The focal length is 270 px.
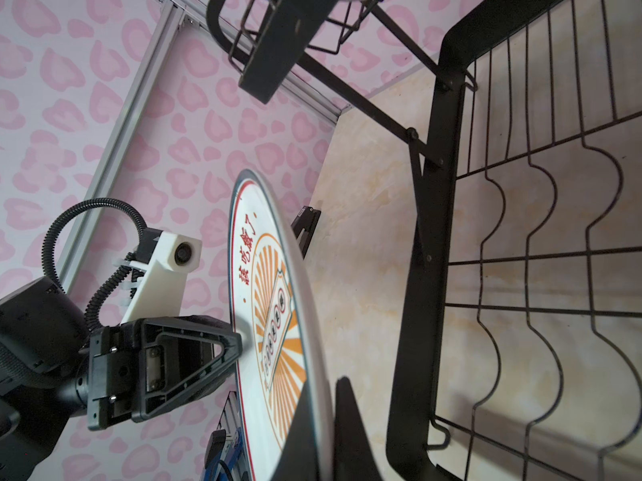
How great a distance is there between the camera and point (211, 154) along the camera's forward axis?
62.3 centimetres

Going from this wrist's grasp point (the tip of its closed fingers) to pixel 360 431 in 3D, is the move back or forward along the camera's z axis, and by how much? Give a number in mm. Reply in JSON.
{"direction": "back", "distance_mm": 29}

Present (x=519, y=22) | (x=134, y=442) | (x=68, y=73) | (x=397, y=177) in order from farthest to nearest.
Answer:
(x=134, y=442), (x=68, y=73), (x=397, y=177), (x=519, y=22)

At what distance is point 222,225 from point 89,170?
263 mm

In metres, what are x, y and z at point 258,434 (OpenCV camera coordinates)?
(-0.041, 0.120, 0.177)

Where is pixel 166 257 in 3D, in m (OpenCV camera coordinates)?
(-0.132, 0.014, 0.232)

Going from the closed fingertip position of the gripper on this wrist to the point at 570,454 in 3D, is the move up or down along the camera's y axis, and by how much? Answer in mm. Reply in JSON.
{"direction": "down", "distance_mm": 75}

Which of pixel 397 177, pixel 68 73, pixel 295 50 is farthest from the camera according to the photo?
pixel 68 73

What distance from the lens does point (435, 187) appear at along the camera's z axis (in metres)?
0.262

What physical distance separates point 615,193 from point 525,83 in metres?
0.148

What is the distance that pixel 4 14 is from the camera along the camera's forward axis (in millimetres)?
456

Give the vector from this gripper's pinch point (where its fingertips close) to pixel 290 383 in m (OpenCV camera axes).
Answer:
(-0.015, 0.017, 0.041)

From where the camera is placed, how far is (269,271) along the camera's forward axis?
15.4 centimetres

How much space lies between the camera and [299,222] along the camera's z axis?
0.574 metres

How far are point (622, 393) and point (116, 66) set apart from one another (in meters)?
0.793

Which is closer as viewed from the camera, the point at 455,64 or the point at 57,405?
the point at 57,405

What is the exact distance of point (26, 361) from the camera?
0.211 metres

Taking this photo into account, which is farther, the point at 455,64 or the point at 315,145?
the point at 315,145

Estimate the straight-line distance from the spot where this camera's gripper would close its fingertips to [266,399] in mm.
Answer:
90

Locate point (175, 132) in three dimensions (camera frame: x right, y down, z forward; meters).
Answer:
(-0.315, -0.219, 0.585)

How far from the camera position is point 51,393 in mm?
232

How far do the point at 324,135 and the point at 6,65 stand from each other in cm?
61.1

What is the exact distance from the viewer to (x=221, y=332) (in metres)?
0.204

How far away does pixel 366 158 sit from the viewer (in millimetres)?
500

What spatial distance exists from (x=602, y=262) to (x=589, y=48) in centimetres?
16.7

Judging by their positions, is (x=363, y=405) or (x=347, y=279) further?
(x=347, y=279)
